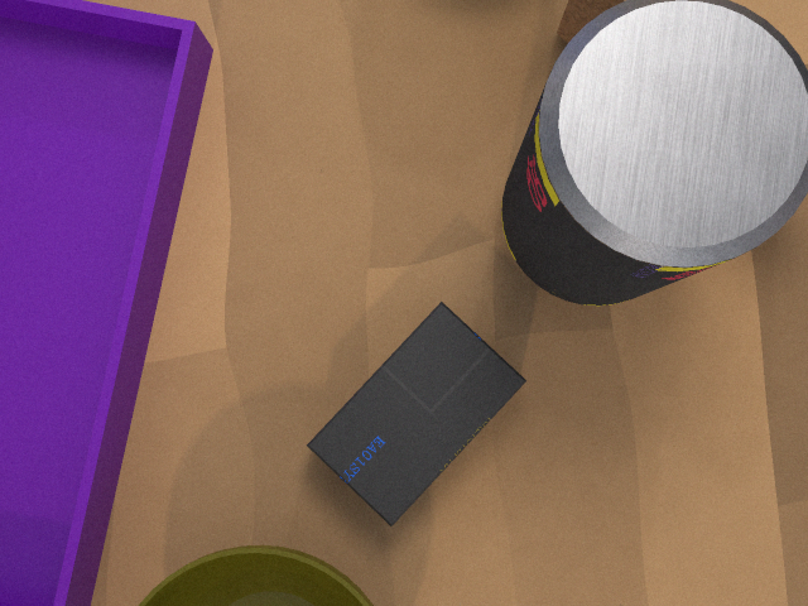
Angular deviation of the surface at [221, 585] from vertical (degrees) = 46 degrees
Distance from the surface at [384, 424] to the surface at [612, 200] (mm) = 124 millimetres
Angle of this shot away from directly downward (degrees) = 5 degrees
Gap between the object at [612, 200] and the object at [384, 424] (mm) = 28 millimetres
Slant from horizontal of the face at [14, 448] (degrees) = 0 degrees
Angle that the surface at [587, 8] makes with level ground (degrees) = 90 degrees
